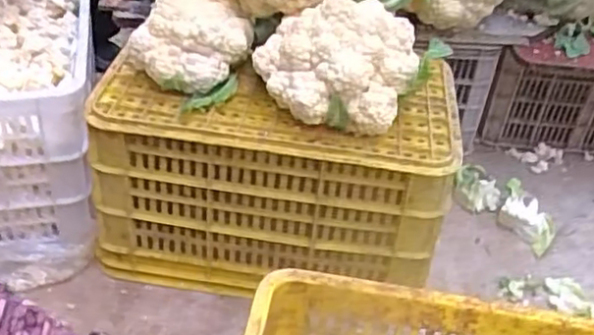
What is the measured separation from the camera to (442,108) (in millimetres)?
995

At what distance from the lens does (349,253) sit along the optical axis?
979mm

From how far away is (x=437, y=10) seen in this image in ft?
3.781

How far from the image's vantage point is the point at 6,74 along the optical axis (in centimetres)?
108.1

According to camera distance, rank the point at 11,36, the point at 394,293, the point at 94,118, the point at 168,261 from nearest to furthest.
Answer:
the point at 394,293
the point at 94,118
the point at 168,261
the point at 11,36

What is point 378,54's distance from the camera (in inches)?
34.37

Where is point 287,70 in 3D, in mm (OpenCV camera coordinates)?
(-13, -129, 882)

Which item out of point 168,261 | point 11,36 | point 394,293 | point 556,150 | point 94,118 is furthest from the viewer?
point 556,150

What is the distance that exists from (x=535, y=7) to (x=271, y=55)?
0.613 meters

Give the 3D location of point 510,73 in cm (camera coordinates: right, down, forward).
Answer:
(43.4, -19.2, 134.9)

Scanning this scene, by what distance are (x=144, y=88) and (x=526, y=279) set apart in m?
0.707

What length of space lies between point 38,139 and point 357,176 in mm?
456

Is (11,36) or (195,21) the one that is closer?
(195,21)

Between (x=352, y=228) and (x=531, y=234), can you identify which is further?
(x=531, y=234)

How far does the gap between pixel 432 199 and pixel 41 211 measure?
591 millimetres

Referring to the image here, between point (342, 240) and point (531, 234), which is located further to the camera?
point (531, 234)

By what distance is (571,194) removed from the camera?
4.465 feet

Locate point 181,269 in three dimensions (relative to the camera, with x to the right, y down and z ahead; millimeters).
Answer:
(-176, 155, 1022)

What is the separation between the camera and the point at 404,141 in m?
0.915

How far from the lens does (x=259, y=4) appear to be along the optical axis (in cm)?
94.9

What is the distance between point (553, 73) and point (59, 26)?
0.967 metres

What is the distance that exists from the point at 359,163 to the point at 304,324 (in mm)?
245

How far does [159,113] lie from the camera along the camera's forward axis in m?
0.905
